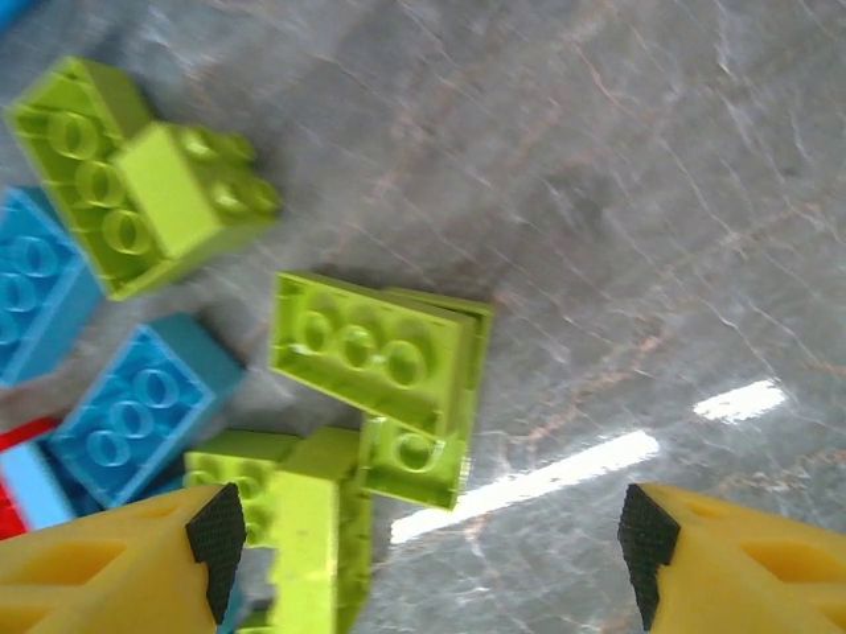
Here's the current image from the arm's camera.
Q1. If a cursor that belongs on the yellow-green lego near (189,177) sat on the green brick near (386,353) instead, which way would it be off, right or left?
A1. right

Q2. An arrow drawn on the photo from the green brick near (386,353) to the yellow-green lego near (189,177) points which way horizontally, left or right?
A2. left

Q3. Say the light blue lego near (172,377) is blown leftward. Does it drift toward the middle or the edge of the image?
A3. the edge

